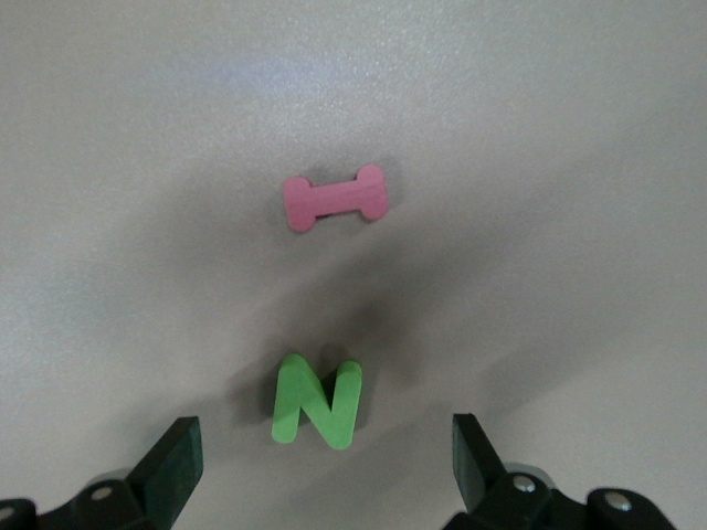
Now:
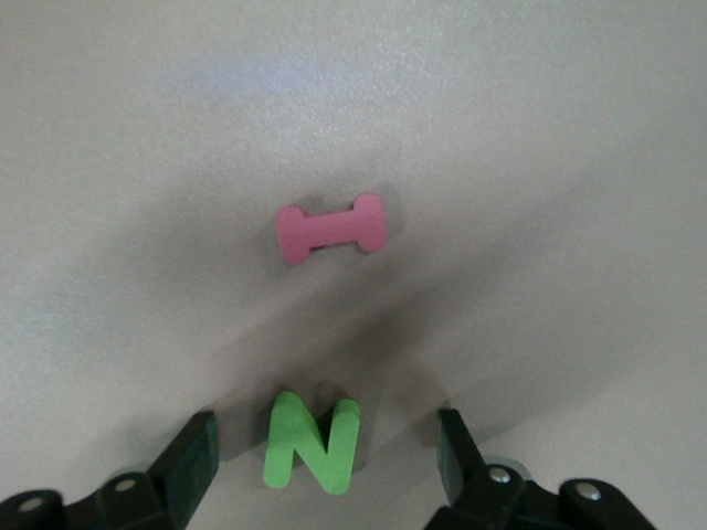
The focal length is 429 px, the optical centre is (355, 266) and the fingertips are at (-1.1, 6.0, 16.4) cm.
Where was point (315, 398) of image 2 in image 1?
[320, 359]
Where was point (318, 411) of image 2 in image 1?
[324, 370]
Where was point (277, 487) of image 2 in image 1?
[285, 442]
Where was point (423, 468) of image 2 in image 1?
[422, 428]
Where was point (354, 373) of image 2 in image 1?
[357, 336]
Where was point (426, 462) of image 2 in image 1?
[425, 422]
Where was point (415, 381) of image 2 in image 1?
[416, 345]
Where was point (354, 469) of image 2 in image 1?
[356, 427]
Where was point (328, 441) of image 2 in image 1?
[332, 400]
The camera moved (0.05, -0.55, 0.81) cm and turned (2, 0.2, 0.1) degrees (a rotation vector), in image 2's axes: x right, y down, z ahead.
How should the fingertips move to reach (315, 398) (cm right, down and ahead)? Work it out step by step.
Match in image 1: (320, 359)
Lens distortion: small
With the camera's turn undone = (320, 359) rotated by (-2, -0.2, -0.1) degrees = (318, 375)
Disparity in y = 375 − 398 = -23 px
Pixels from centre = 375 − 266 = 109 px
Depth = (focal length × move down − pixels from centre × move ahead) / disparity = (429 × (-0.55) − 109 × 0.81) / (-23) = (-235.95 − 88.29) / (-23) = -324.24 / (-23) = 14.1 cm
Right of the camera = (x − centre x) × depth / focal length = (315 − 355) × 14.1 / 429 = -1.3 cm
Down from the camera = (y − centre y) × depth / focal length = (398 − 266) × 14.1 / 429 = 4.3 cm
From the fingertips = (right, down, depth) − fingertips = (-1.3, 4.3, 14.1) − (-1.1, 6.0, 16.4) = (-0.2, -1.7, -2.3) cm
Between the fingers? no
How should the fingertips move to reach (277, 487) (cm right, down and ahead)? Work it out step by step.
Match in image 1: (285, 442)
Lens distortion: small
With the camera's turn undone = (285, 442) rotated by (-2, -0.2, -0.1) degrees = (283, 460)
Disparity in y = 460 − 487 = -27 px
Pixels from centre = 460 − 266 = 194 px
Depth = (focal length × move down − pixels from centre × move ahead) / disparity = (429 × (-0.55) − 194 × 0.81) / (-27) = (-235.95 − 157.14) / (-27) = -393.09 / (-27) = 14.6 cm
Right of the camera = (x − centre x) × depth / focal length = (277 − 355) × 14.6 / 429 = -2.7 cm
Down from the camera = (y − centre y) × depth / focal length = (487 − 266) × 14.6 / 429 = 7.5 cm
From the fingertips = (right, down, depth) − fingertips = (-2.7, 7.5, 14.6) − (-1.1, 6.0, 16.4) = (-1.6, 1.5, -1.8) cm
Between the fingers? maybe
